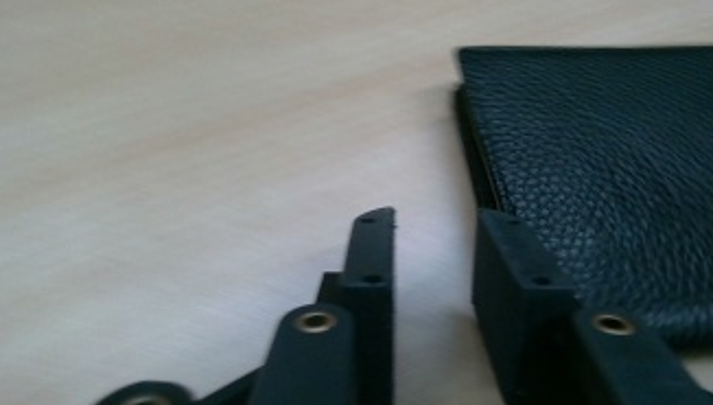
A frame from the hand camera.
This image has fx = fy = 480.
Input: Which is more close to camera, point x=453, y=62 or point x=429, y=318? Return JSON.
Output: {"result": "point x=429, y=318"}
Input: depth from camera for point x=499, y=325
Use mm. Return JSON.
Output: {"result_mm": 80}
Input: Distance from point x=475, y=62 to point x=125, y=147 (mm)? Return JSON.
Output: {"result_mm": 109}
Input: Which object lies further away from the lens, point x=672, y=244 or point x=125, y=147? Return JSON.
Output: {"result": "point x=125, y=147"}
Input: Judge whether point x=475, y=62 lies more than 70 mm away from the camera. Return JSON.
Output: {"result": true}
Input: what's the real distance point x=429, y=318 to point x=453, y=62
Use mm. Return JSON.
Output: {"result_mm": 95}
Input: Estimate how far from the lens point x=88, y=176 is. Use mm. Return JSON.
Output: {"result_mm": 134}
